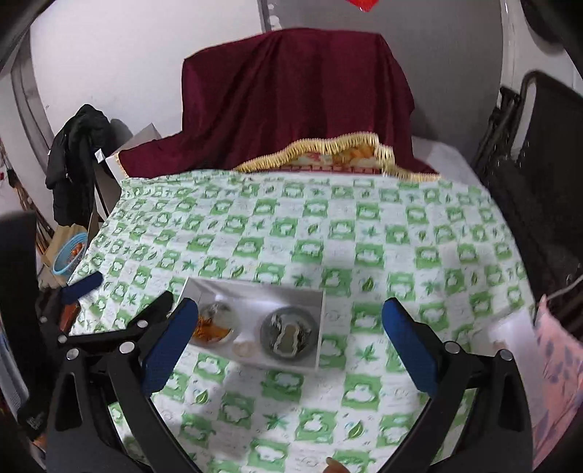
Prompt: What distance is the small pale bead @ (244,348) from the camera at? Say it as you would aloud.
Response: ten inches

Prompt: Which is the far one, the maroon cloth @ (291,98) or the shallow white box @ (262,295)?
Response: the maroon cloth

Prompt: In this picture, how far from the camera is the gourd-shaped pendant @ (290,336)? Say it as you would aloud.
Response: ten inches

Prompt: How far back from the lens is the green-checked tablecloth @ (328,233)? Say it as you would aloud.
Response: fourteen inches

Prompt: Which is the more distant of the spot at pixel (113,190) and the spot at pixel (312,85)?
Response: the spot at pixel (113,190)

Prompt: How far is the shallow white box @ (262,295) to the small pale bead @ (244,348)? Say it as you would aloud.
Response: three inches

